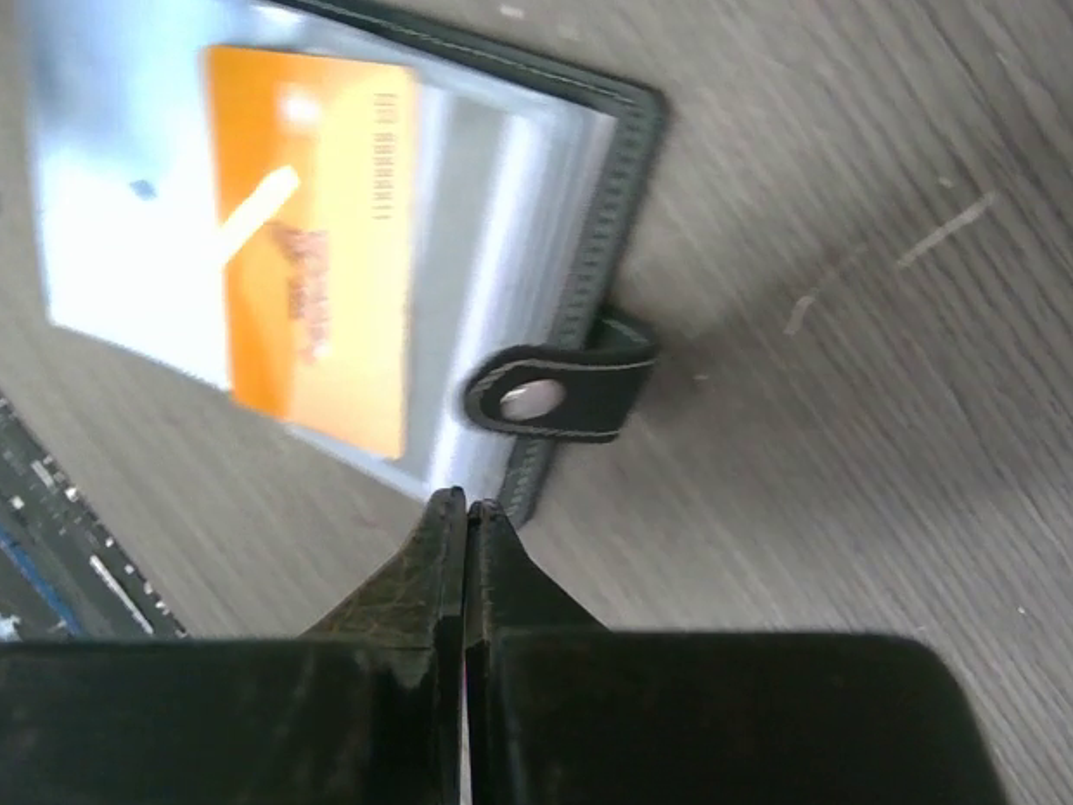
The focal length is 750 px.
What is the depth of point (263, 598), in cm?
24.7
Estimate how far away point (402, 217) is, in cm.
15.1
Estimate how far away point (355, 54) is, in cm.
14.5
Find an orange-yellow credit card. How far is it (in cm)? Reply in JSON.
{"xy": [310, 113], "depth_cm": 15.2}
